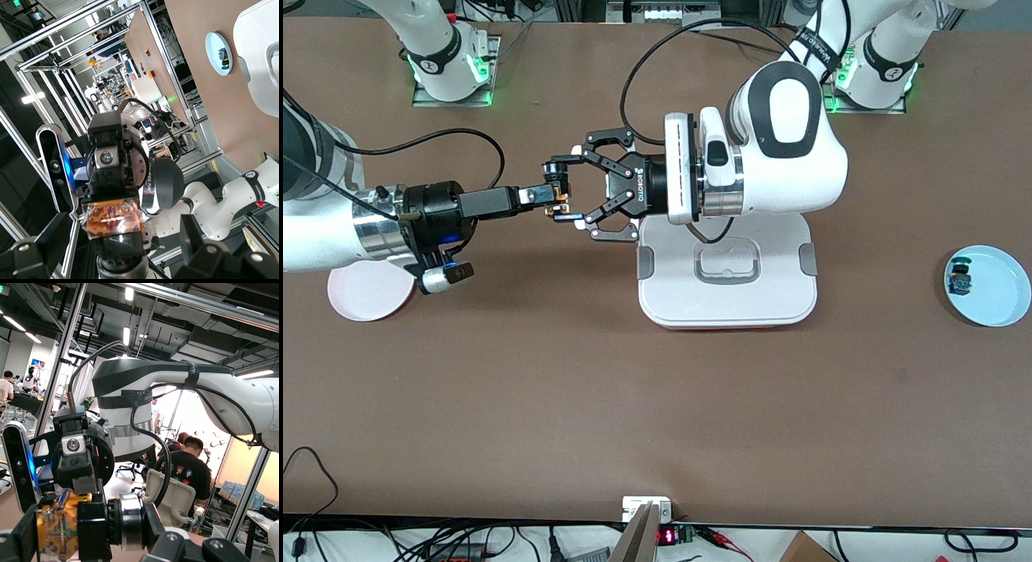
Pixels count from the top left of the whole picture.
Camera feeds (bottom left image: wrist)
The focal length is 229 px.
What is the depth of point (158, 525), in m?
0.125
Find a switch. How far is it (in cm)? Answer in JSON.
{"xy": [57, 533], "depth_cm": 12.9}
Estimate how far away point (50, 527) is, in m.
0.129
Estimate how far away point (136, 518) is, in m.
0.133
